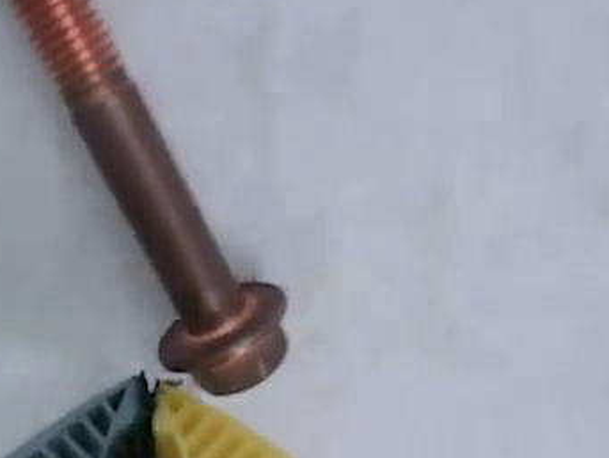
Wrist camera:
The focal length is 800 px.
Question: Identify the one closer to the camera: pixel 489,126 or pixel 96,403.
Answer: It looks like pixel 96,403 is nearer.

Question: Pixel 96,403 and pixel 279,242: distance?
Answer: Around 4.5 cm, point to point.

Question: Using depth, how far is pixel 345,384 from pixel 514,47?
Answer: Estimated: 6.9 cm.

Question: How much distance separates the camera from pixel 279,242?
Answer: About 14.4 cm from the camera.

